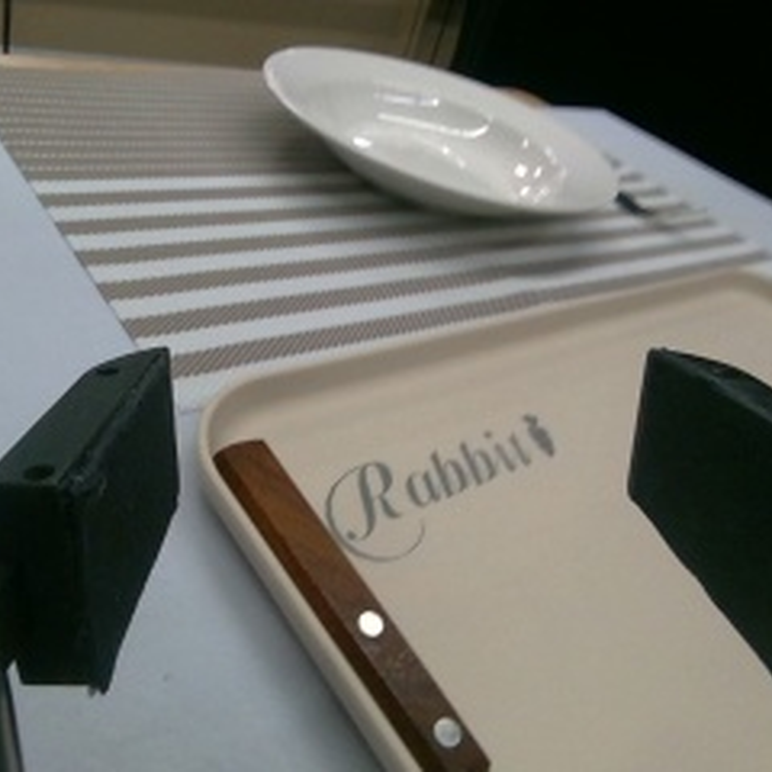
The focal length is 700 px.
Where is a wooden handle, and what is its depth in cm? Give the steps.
Pixel: (377, 641)
Opposite edges: (325, 629), (372, 596)
Size in pixels = sqrt((372 - 325)^2 + (629 - 596)^2) = 57 px
Actual size ≈ 1.3 cm
Distance from the camera = focal length * actual size / size in pixels = 700 * 1.3 / 57 = 16.0 cm
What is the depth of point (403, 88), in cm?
46.6
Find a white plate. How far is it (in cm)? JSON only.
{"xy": [445, 139], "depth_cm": 46.1}
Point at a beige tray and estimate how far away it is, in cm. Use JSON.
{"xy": [596, 670], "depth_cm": 18.0}
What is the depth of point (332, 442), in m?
0.218
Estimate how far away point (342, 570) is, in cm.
16.7
